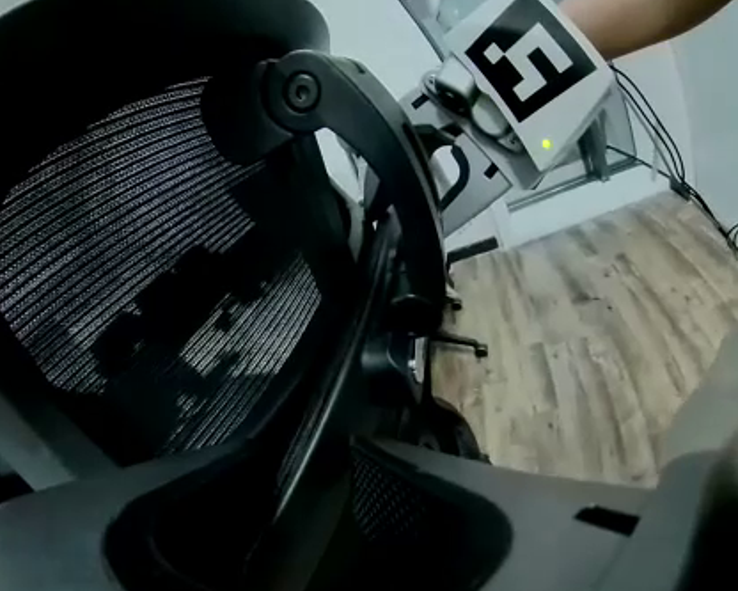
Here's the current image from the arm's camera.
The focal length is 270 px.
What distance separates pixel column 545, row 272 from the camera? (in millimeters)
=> Roughly 1476 mm.
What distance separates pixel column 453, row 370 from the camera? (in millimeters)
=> Roughly 1322 mm.
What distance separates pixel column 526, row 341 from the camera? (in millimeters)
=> Roughly 1222 mm.
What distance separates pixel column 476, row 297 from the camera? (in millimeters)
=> Roughly 1620 mm.
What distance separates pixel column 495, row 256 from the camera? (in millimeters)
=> Roughly 1810 mm.
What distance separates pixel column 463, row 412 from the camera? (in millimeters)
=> Roughly 1120 mm.
